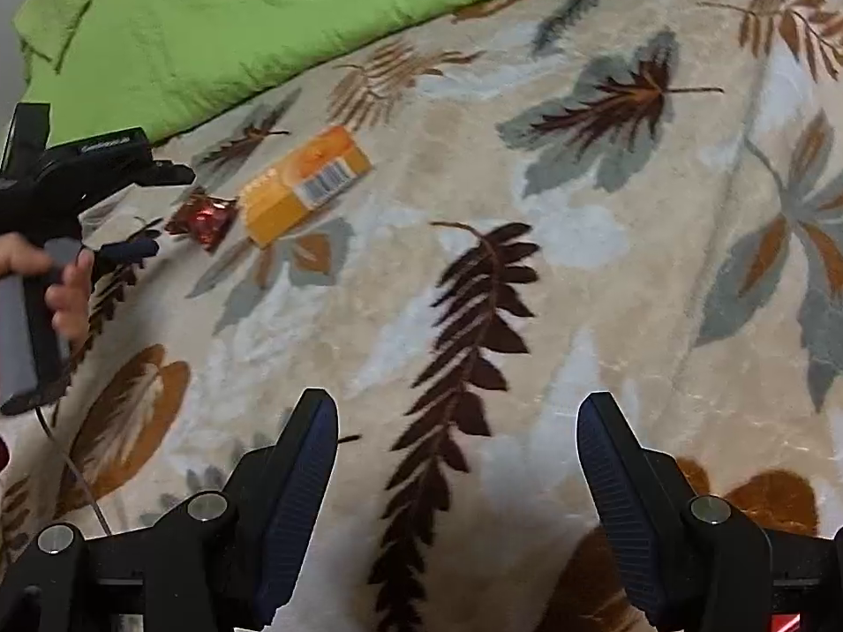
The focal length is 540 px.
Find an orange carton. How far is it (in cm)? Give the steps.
Position in the image: (305, 179)
Edge pixels: (245, 222), (355, 144)
Size in pixels = sqrt((355 - 245)^2 + (222 - 144)^2) = 135 px
Actual size: about 10.1 cm
Distance = focal length * actual size / size in pixels = 540 * 10.1 / 135 = 40.4 cm
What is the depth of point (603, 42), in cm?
39.1
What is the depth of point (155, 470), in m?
0.287
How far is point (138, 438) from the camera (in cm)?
31.1
